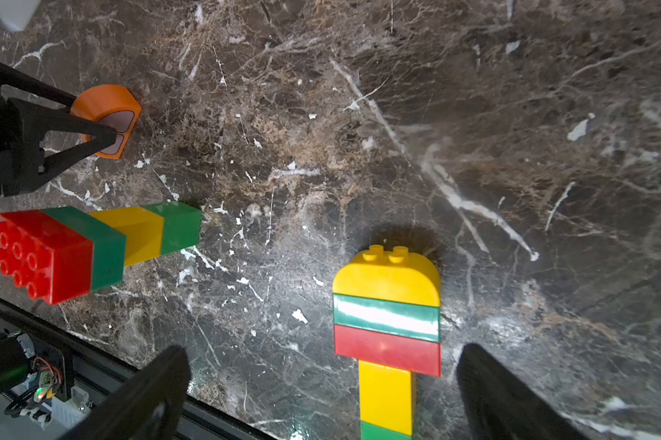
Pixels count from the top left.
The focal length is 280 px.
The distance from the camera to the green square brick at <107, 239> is 18 cm.
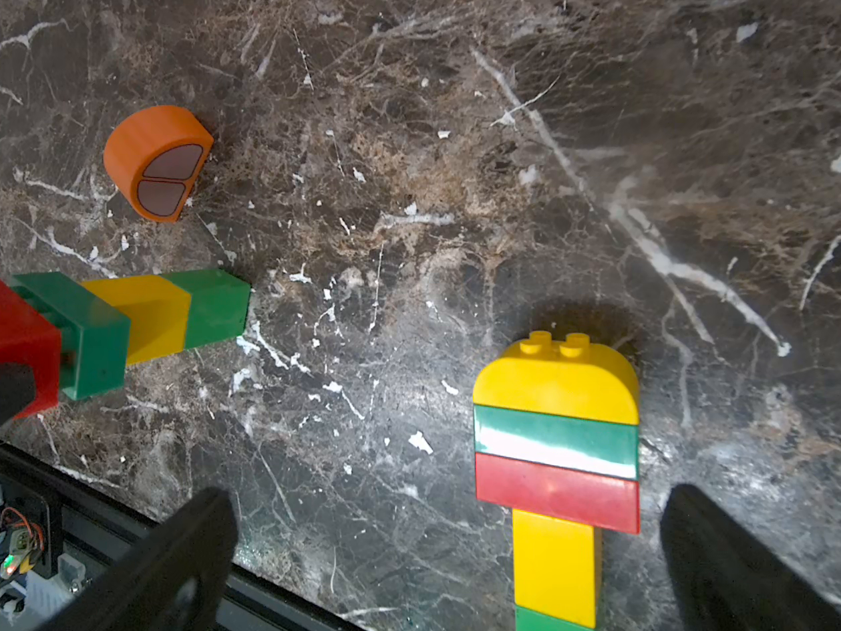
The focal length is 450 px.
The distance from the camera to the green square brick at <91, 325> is 19 cm.
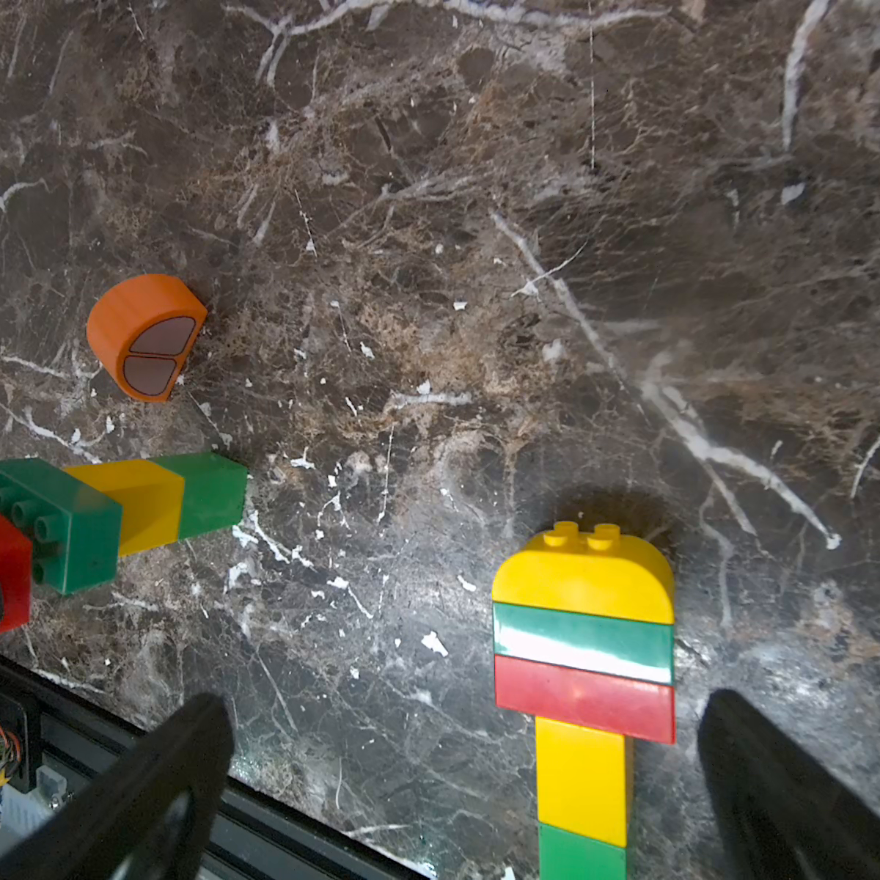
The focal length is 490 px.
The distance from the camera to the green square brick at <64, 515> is 19 cm.
